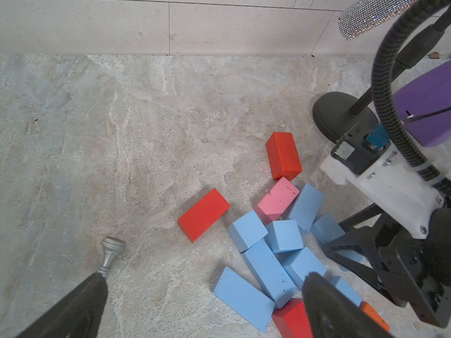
Q: If this photo were mirrored left-to-right, would the red block located at [198, 219] then appear to the right of the red brick located at [291, 319]?
(a) yes
(b) no
A: a
Q: If the robot exchanged the positions of the red block located at [198, 219] and the red brick located at [291, 319], would the red brick located at [291, 319] appear on the right or left of the red block located at [198, 219]?
(a) right
(b) left
A: b
